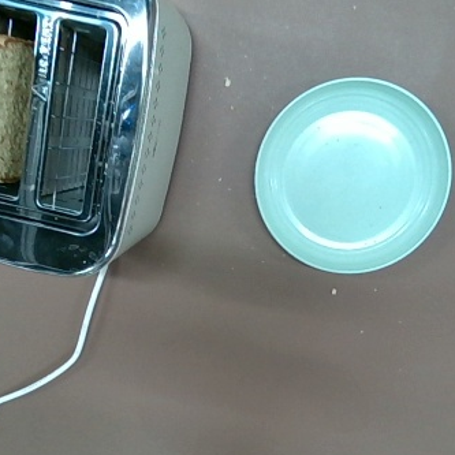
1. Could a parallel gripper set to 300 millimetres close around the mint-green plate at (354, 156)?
Yes
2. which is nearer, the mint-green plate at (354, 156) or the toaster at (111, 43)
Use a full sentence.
Between the toaster at (111, 43) and the mint-green plate at (354, 156), the nearer to the camera turns out to be the toaster.
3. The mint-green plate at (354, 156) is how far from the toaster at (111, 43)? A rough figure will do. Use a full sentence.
The actual distance between the toaster at (111, 43) and the mint-green plate at (354, 156) is close to 281 millimetres.
